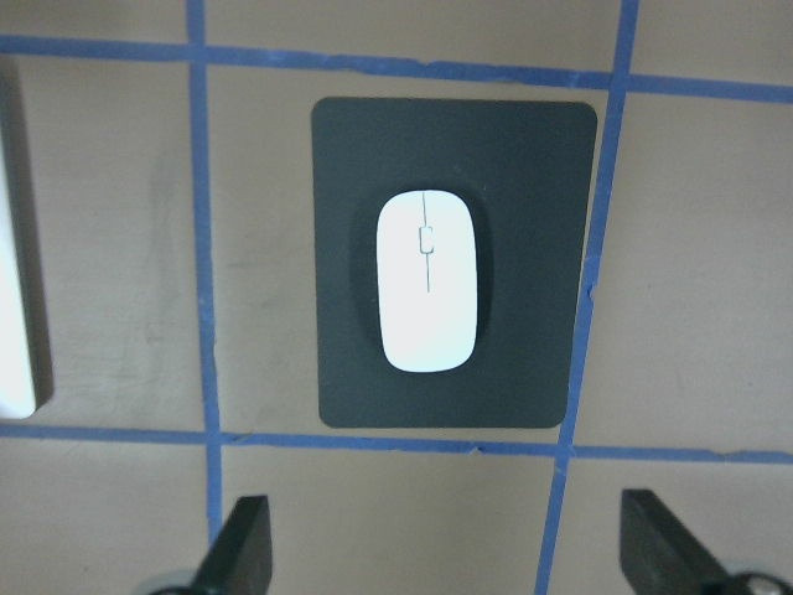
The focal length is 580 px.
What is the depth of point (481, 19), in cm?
31.8
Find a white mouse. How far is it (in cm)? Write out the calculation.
Location: (425, 228)
Opposite edges: (426, 190), (426, 371)
Size in pixels = 371 − 190 = 181 px
True size ≈ 11.1 cm
Distance from the camera = focal length × true size / size in pixels = 580 × 11.1 / 181 = 35.6 cm
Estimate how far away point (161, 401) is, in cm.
37.5
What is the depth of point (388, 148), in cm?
33.6
